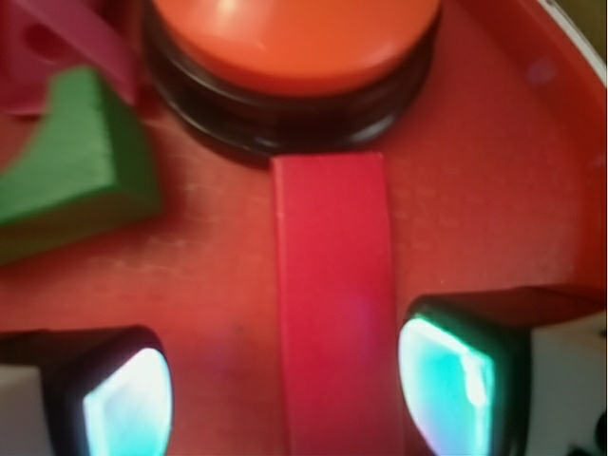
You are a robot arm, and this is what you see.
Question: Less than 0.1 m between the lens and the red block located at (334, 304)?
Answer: Yes.

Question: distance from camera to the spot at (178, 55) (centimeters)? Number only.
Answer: 6.8

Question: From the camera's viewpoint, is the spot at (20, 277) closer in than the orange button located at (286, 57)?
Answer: No.

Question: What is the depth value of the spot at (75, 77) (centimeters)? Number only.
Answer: 6.3

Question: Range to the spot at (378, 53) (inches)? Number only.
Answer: 2.5

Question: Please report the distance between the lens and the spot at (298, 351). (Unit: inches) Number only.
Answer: 2.9

